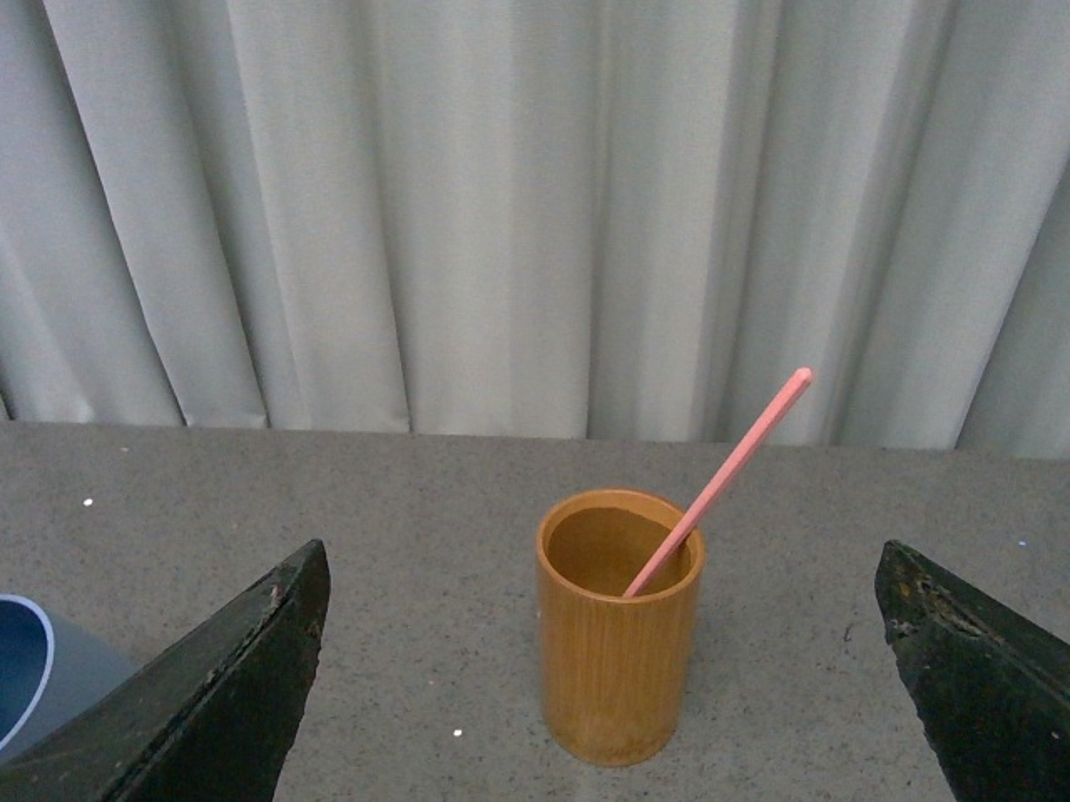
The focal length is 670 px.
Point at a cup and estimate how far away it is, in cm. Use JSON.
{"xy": [614, 652], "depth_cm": 31.0}
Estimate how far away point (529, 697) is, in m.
0.398
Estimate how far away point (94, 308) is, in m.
0.590
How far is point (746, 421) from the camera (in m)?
0.671
